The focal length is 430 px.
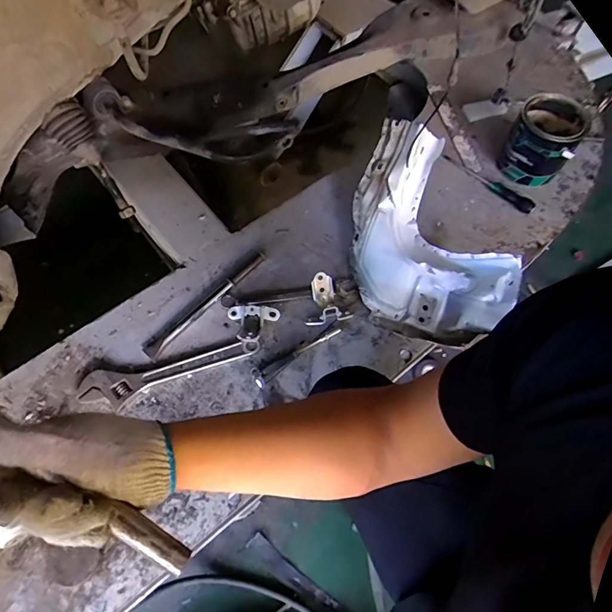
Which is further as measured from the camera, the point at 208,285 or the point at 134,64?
the point at 208,285

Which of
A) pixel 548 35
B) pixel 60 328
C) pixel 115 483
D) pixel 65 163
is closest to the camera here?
pixel 115 483

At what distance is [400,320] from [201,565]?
86.1 centimetres

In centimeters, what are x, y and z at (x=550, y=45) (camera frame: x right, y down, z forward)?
(75.6, -80.6, 133.7)

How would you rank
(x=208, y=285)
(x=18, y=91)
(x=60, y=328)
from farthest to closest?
(x=60, y=328)
(x=208, y=285)
(x=18, y=91)

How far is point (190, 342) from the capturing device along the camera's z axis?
35.88 inches

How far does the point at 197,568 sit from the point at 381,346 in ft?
2.646

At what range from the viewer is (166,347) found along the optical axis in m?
0.918

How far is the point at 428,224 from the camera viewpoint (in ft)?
3.460

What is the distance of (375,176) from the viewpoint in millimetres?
1004

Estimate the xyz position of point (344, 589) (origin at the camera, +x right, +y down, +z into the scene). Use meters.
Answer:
(0.102, 0.756, 1.153)

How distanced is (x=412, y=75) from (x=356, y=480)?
1197 mm

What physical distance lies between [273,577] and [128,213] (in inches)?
40.49

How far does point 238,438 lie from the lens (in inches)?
16.05

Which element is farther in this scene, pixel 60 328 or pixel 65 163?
pixel 60 328

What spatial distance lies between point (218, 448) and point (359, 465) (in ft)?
0.464

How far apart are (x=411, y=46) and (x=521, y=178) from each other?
48.9 centimetres

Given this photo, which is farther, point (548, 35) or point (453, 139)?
point (548, 35)

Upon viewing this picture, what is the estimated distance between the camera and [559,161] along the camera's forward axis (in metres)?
1.041

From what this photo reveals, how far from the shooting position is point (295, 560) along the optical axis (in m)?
1.188

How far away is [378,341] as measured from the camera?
917 millimetres

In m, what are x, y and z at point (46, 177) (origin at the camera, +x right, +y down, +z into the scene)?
(-0.426, -0.211, 0.710)

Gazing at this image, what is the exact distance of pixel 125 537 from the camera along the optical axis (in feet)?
1.136
